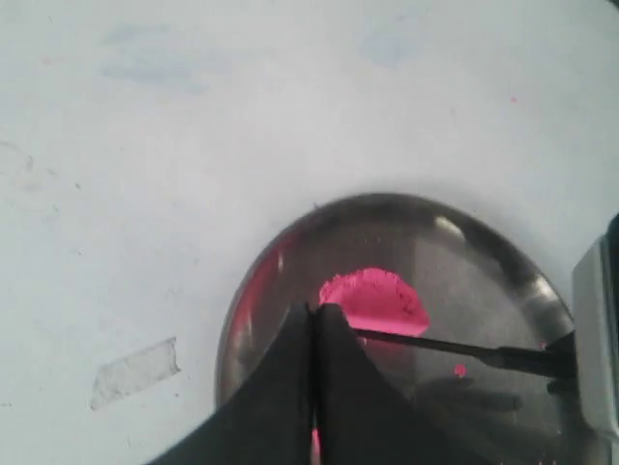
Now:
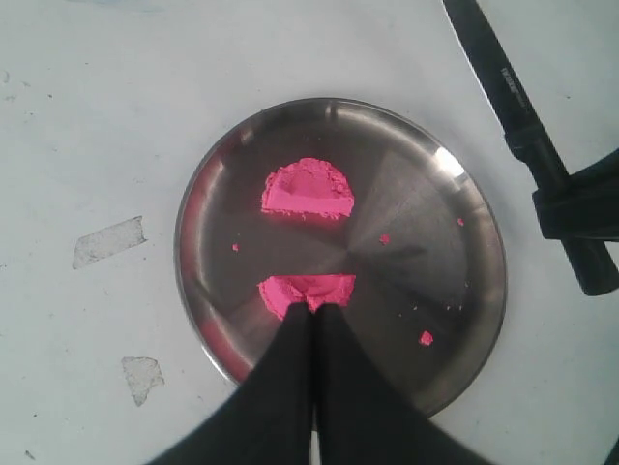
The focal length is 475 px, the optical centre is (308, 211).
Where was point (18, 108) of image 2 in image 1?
[42, 201]
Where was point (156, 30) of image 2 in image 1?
[202, 113]
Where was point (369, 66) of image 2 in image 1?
[434, 158]
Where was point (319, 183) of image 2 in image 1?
[388, 303]
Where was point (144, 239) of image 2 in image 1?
[178, 369]
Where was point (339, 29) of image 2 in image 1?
[401, 116]
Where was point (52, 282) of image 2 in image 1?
[63, 427]
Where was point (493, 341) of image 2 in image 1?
out of view
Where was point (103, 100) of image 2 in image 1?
[140, 193]
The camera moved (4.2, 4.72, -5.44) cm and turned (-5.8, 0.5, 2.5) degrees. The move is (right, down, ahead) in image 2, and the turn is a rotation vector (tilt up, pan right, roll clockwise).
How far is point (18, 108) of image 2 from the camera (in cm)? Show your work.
In image 1: (42, 201)
Lens distortion: small
Corrected for the turn = (42, 201) rotated by (5.8, -0.5, -2.5) degrees = (34, 164)
Shift in y = 164 - 108 = 56 px
Pixels from centre = 164 - 211 = -47 px
Depth = (focal length * move down - pixels from centre * move ahead) / shift = (475 * 4.72 - (-47) * (-5.44)) / 56 = (2242 - 255.68) / 56 = 1986.32 / 56 = 35.5 cm
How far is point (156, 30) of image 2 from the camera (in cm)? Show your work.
In image 1: (202, 113)
Lens distortion: small
Corrected for the turn = (202, 113) rotated by (5.8, -0.5, -2.5) degrees = (189, 66)
Shift in y = 66 - 30 = 36 px
Pixels from centre = 66 - 211 = -145 px
Depth = (focal length * move down - pixels from centre * move ahead) / shift = (475 * 4.72 - (-145) * (-5.44)) / 36 = (2242 - 788.8) / 36 = 1453.2 / 36 = 40.4 cm
